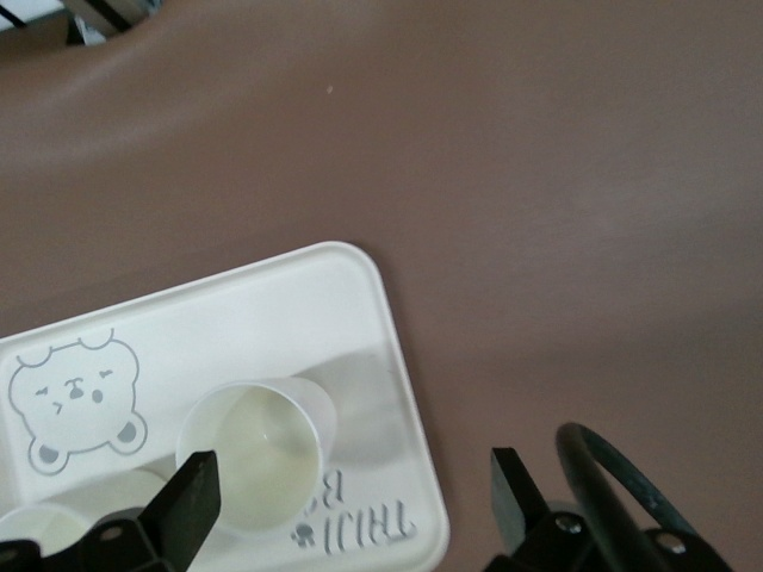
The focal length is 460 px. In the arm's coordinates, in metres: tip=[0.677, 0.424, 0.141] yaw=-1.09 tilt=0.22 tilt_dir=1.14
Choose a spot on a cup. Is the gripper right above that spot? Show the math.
Cup: pixel (268, 429)
Where the gripper would land: (396, 390)
Offset right in the image ≈ -0.084 m
Offset up in the image ≈ -0.024 m
Image right, in the arm's axes = (cos(yaw), sin(yaw)) = (cos(-1.09), sin(-1.09)) = (0.462, -0.887)
Image up, in the arm's axes = (-sin(yaw), cos(yaw)) = (0.887, 0.462)
Move = offset right × image right + offset up × image up = -0.084 × (0.462, -0.887) + (-0.024) × (0.887, 0.462) = (-0.060, 0.063) m
Target = tip + move = (0.677, 0.424) + (-0.060, 0.063) = (0.617, 0.487) m
Distance to move = √((-0.060)² + 0.063²) = 0.087 m
Lined up (within 0.02 m)? 0.087 ≥ 0.02, so no
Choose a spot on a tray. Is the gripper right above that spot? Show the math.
Tray: pixel (303, 312)
Where the gripper would land: (396, 390)
Offset right in the image ≈ -0.062 m
Offset up in the image ≈ 0.052 m
Image right, in the arm's axes = (cos(yaw), sin(yaw)) = (cos(-1.09), sin(-1.09)) = (0.462, -0.887)
Image up, in the arm's axes = (-sin(yaw), cos(yaw)) = (0.887, 0.462)
Move = offset right × image right + offset up × image up = -0.062 × (0.462, -0.887) + 0.052 × (0.887, 0.462) = (0.017, 0.079) m
Target = tip + move = (0.677, 0.424) + (0.017, 0.079) = (0.694, 0.503) m
Distance to move = √(0.017² + 0.079²) = 0.081 m
Lined up (within 0.02 m)? 0.081 ≥ 0.02, so no
